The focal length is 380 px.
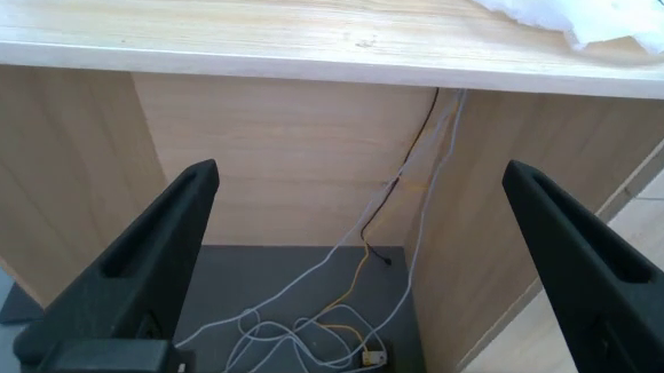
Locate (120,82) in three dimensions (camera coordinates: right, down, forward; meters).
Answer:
(-0.435, -0.213, 0.783)

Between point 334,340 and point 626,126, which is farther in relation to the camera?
point 334,340

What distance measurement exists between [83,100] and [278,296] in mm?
757

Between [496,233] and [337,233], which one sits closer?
[496,233]

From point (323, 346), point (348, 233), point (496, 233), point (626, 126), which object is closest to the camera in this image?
point (626, 126)

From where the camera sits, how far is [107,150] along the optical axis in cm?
73.3

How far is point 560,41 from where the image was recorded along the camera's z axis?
0.354 meters

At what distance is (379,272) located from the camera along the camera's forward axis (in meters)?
1.238

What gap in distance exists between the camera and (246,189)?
1089 millimetres

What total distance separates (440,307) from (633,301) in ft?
3.208

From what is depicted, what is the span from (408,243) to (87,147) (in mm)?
931

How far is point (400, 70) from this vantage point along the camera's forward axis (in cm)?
28.2

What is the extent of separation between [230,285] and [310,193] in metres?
0.391

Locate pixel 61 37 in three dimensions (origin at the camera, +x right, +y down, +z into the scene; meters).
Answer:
(-0.191, -0.105, 0.268)

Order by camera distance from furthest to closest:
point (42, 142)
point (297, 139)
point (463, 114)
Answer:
point (297, 139), point (463, 114), point (42, 142)

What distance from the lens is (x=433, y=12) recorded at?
14.90 inches

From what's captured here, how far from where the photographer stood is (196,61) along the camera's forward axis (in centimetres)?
26.7

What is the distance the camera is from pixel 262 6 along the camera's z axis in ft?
1.134

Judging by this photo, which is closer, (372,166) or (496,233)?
(496,233)

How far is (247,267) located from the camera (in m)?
1.226

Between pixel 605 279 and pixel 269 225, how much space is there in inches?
45.69

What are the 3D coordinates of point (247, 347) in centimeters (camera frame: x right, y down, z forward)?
(-23.8, 45.6, 107.4)

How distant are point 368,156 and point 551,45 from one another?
0.677m
